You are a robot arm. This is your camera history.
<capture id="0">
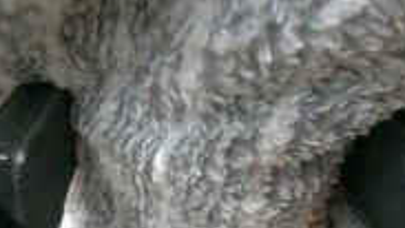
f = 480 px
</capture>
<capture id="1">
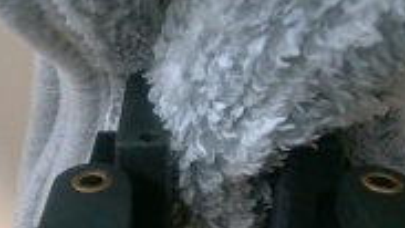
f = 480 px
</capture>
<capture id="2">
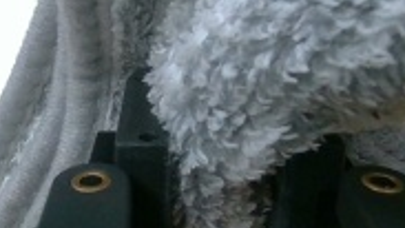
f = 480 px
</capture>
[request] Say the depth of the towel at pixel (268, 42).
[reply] Around 7cm
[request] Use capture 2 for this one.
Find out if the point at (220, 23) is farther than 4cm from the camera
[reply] Yes
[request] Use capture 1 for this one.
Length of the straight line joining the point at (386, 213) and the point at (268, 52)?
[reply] Around 3cm
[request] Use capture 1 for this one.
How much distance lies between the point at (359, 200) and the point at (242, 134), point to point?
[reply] Around 2cm
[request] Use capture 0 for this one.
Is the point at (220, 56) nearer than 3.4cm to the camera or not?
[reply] No
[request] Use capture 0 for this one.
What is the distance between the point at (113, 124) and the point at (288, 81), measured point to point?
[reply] Around 3cm
